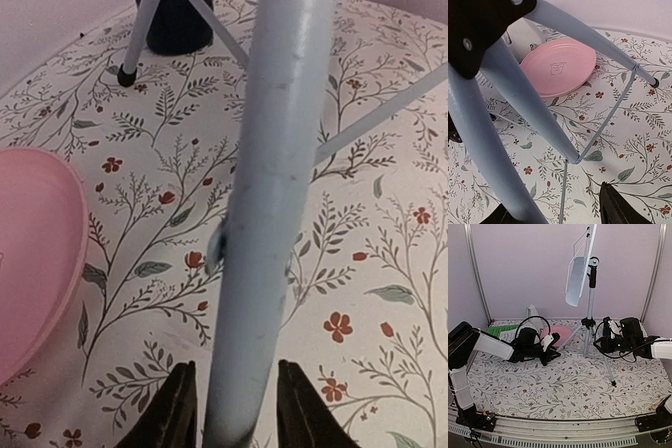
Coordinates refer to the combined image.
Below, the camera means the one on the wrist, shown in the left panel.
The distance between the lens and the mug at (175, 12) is 31cm.
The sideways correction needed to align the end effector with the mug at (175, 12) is 7cm left.
